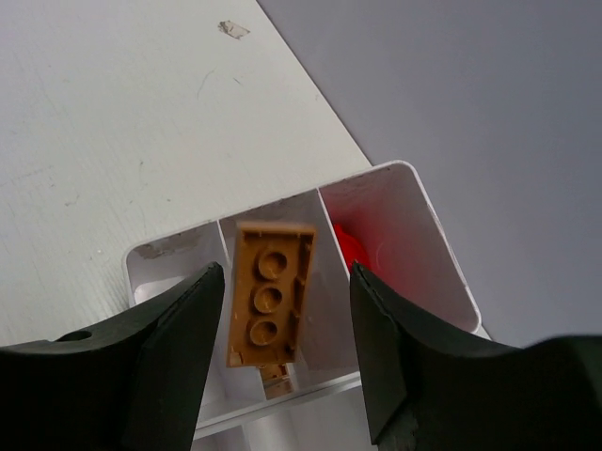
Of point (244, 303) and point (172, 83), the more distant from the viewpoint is point (172, 83).
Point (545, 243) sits 0.269 m from the camera.
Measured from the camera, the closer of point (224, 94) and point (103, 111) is point (103, 111).
